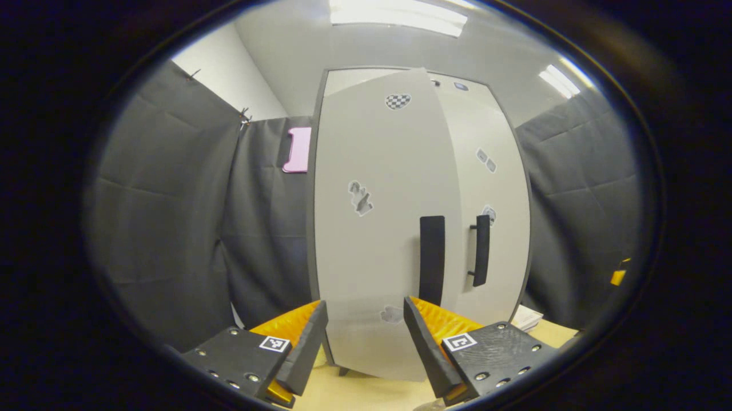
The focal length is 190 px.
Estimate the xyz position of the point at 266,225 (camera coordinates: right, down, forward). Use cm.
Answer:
(-48.2, 9.5, 79.3)

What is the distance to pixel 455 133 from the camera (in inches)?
12.95

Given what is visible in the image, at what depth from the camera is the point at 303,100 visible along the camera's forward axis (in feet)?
7.428

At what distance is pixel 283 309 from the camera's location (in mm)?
744

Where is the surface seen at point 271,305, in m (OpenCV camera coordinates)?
(-0.491, 0.569, 0.731)

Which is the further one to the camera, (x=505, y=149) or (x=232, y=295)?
(x=232, y=295)

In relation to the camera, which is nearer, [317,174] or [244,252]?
[317,174]

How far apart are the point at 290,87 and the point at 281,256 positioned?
2.574 m

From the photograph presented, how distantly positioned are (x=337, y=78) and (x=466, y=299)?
0.702 m

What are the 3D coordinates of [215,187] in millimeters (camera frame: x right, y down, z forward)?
(-773, -123, 698)

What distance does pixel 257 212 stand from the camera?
797 millimetres

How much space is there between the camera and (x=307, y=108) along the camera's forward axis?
8.161ft

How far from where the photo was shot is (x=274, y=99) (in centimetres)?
196.7

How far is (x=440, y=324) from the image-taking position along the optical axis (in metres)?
0.092

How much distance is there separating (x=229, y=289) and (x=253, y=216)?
1.579ft

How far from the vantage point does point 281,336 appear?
7.7cm

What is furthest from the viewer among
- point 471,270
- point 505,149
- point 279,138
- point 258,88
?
point 258,88

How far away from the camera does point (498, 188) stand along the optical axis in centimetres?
32.5

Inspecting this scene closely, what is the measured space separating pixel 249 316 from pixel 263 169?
0.932m

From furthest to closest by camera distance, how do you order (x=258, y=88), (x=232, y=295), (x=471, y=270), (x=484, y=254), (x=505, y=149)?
(x=258, y=88) → (x=232, y=295) → (x=505, y=149) → (x=471, y=270) → (x=484, y=254)

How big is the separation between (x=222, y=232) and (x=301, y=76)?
235.4cm

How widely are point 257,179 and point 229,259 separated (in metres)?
0.501

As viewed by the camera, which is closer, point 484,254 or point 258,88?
point 484,254
